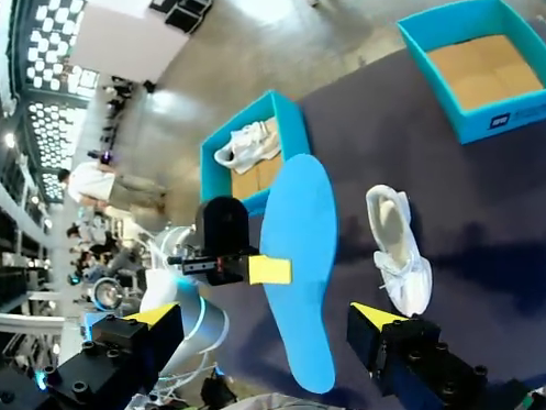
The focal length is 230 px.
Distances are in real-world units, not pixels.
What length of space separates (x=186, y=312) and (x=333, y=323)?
38.8cm

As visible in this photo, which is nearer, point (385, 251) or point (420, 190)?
point (385, 251)

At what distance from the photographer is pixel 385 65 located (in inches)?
20.76

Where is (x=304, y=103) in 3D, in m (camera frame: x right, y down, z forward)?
(0.106, -0.336, 0.712)

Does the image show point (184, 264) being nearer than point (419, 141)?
Yes

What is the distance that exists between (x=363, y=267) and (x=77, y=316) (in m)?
6.731

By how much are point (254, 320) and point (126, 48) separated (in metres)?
6.142

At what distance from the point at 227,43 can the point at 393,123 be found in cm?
336.1

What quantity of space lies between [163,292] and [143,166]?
188.37 inches

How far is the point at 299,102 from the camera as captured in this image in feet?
2.387

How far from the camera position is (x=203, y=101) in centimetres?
292.4

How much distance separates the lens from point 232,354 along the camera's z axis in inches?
30.75

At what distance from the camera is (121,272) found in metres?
3.001

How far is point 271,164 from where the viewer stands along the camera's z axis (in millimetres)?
763

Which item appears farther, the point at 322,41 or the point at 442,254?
the point at 322,41

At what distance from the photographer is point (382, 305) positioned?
0.471m

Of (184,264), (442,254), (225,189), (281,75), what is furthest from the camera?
(281,75)

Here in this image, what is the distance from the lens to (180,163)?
3066mm

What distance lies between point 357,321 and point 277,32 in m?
2.860

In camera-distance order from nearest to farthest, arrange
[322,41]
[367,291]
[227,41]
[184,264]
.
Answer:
[184,264] → [367,291] → [322,41] → [227,41]

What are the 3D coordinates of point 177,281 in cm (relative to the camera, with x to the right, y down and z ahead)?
(-17.1, 13.6, 37.2)

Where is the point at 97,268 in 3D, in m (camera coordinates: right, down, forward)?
(-2.481, 0.849, 2.480)

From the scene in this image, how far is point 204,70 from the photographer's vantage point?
3122mm
